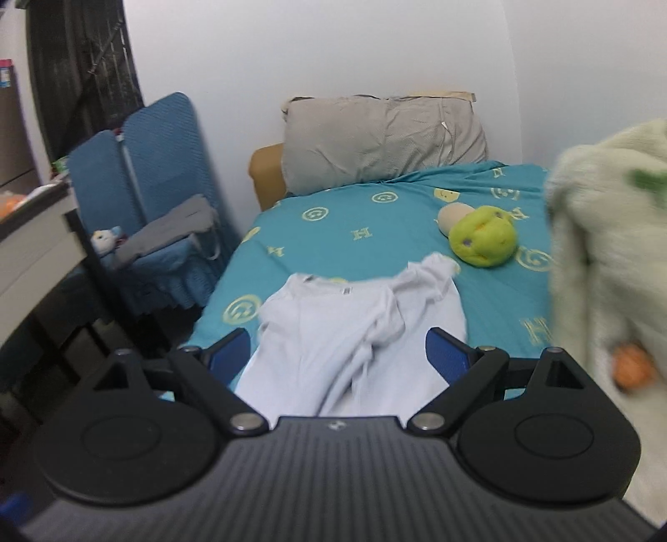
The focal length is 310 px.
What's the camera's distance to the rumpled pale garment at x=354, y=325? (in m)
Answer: That's 0.392 m.
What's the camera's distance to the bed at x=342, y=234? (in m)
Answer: That's 0.711 m.
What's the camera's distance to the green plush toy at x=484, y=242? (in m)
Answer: That's 0.491 m.
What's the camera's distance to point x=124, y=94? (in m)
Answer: That's 1.035 m.
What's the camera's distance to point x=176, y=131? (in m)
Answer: That's 1.046 m.
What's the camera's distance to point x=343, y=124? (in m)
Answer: That's 0.912 m.
